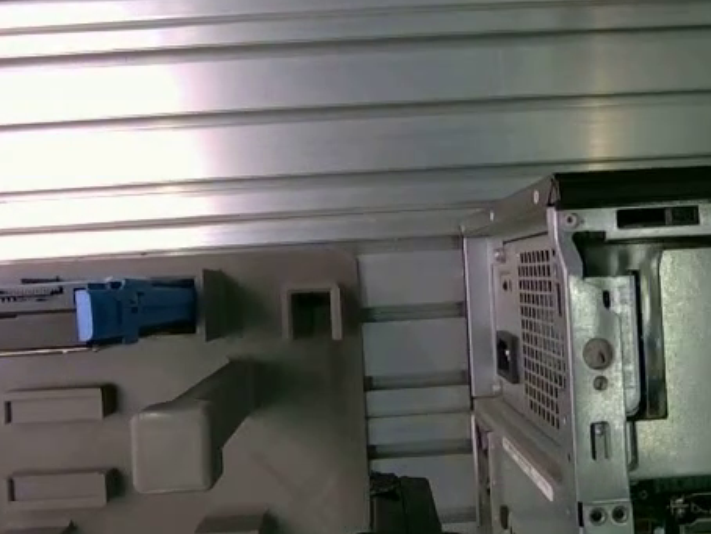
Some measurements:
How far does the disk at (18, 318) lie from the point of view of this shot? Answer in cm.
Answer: 20.5 cm
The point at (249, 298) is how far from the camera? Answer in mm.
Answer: 357 mm
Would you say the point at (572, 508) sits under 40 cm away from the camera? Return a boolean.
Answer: True
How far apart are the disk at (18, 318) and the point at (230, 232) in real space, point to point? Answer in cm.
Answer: 16.6 cm
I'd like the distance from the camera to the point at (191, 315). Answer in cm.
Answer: 31.5 cm
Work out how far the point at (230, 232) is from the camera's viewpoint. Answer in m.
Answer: 0.363 m
